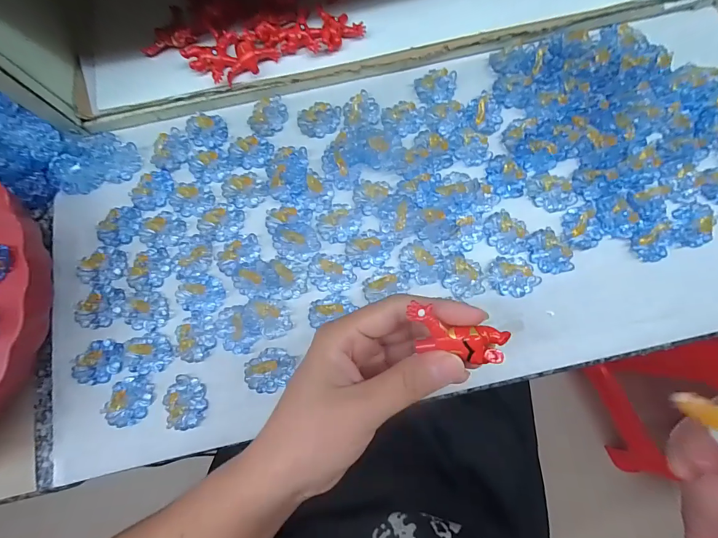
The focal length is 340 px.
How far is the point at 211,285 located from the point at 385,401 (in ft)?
0.598

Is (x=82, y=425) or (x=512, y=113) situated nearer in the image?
(x=82, y=425)

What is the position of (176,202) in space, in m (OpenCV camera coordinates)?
(-0.153, -0.056, 0.288)

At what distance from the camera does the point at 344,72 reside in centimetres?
29.5

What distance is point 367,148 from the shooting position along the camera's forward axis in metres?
0.280

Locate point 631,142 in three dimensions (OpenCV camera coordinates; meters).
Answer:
(0.213, -0.099, 0.269)

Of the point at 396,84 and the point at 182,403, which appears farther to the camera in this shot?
the point at 396,84

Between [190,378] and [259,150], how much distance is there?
0.193 m

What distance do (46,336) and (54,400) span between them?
0.048 metres

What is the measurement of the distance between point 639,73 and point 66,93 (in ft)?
1.524

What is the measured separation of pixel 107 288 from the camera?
27.5cm

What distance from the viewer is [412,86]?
11.78 inches

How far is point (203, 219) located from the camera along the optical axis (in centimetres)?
28.3

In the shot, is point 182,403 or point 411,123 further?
point 411,123

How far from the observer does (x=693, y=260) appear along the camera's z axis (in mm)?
267

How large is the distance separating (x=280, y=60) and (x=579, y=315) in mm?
320

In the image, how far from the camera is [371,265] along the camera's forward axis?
276 millimetres

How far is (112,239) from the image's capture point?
281 millimetres

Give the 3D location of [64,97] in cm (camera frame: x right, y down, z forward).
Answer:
(-23.4, -13.6, 27.3)

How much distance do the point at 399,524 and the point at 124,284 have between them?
272 mm

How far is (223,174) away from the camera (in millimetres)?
292
